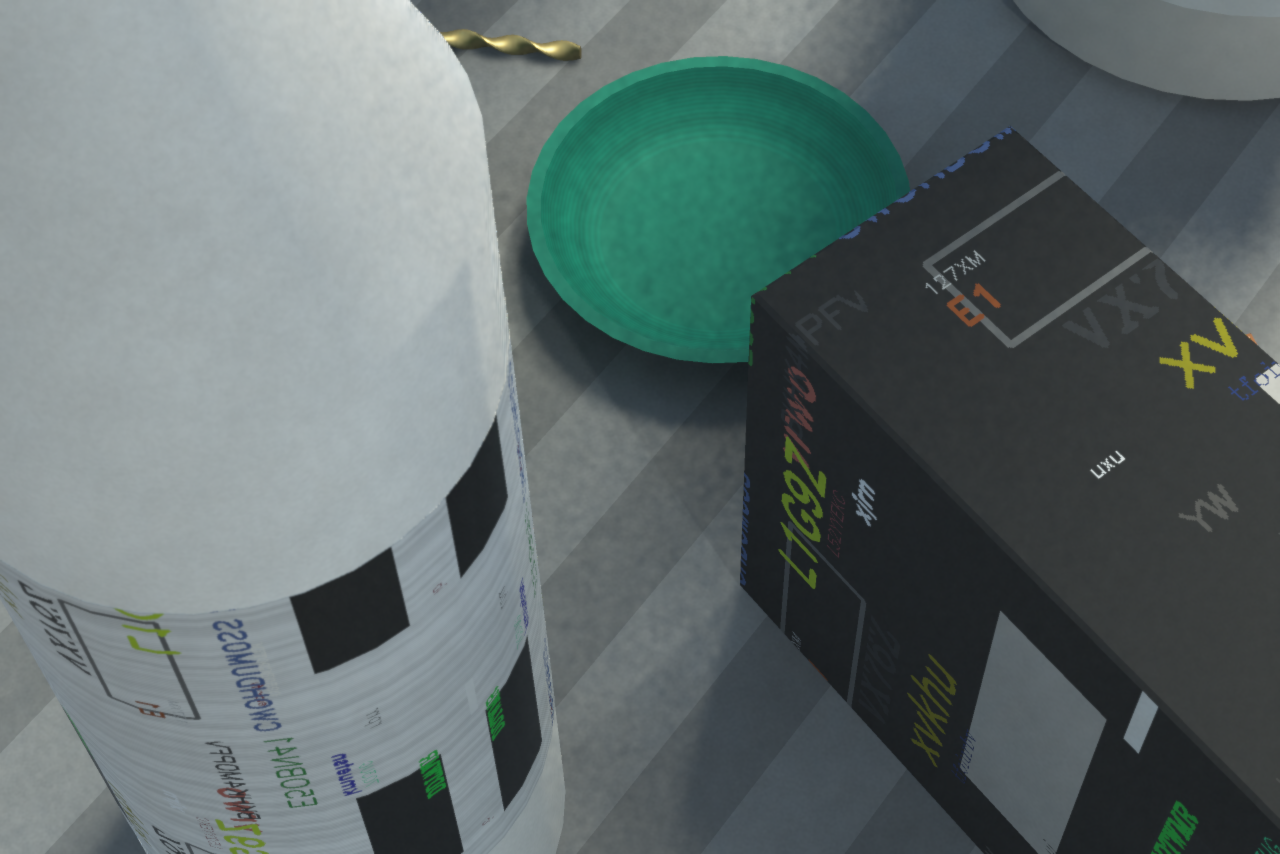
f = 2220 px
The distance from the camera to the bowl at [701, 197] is 0.480 m.
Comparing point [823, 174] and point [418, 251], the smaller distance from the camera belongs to point [418, 251].
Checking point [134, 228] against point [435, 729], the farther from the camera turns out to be point [435, 729].
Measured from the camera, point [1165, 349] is 0.343 m away.
